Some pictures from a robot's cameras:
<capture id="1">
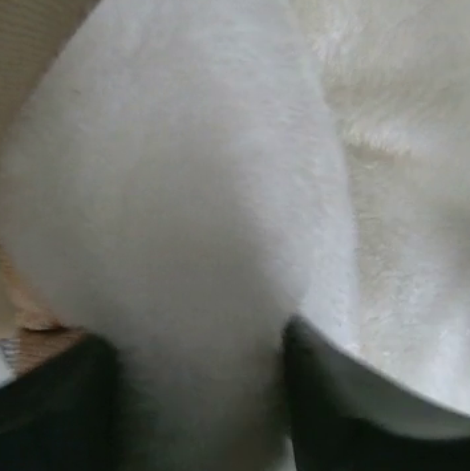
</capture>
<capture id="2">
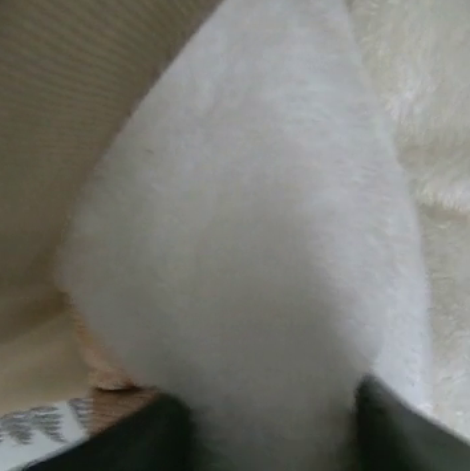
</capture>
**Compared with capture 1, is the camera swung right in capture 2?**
No

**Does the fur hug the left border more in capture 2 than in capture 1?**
No

